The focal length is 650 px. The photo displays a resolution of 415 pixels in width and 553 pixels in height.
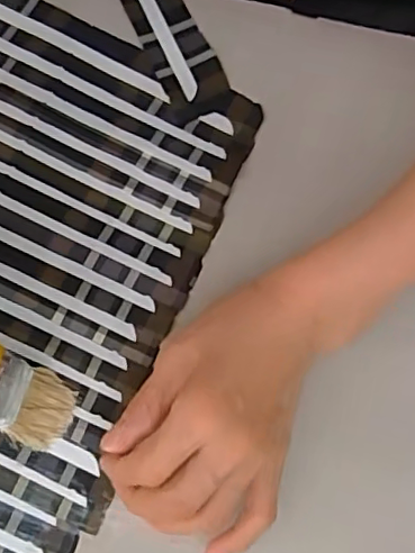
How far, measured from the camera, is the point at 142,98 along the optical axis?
0.414 m

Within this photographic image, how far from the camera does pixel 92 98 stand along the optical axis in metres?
0.410

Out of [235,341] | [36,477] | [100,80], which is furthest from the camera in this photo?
[100,80]

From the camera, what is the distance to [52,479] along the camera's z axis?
366 mm

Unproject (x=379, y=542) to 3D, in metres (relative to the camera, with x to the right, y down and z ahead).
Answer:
(0.090, 0.140, 0.370)

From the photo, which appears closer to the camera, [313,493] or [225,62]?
[313,493]

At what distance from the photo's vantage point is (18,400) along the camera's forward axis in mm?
350

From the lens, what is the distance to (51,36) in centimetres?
41.3

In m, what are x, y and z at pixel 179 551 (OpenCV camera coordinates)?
(-0.016, 0.149, 0.367)

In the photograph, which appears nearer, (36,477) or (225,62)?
(36,477)

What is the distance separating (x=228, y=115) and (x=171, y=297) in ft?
0.409

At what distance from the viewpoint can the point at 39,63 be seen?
409 mm

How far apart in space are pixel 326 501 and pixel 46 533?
0.154m

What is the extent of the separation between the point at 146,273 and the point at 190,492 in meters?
0.128

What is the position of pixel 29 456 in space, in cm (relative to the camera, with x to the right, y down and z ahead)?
(-10.1, 10.2, 36.7)

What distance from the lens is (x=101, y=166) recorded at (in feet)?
1.319

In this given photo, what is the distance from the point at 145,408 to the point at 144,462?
0.089ft

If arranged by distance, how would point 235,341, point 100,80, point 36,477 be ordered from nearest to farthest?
point 235,341 < point 36,477 < point 100,80

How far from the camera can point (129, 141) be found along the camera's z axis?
40.7 centimetres

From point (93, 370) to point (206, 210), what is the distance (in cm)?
11.8

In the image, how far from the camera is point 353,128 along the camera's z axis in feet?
1.370

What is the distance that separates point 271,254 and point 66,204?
0.428 ft
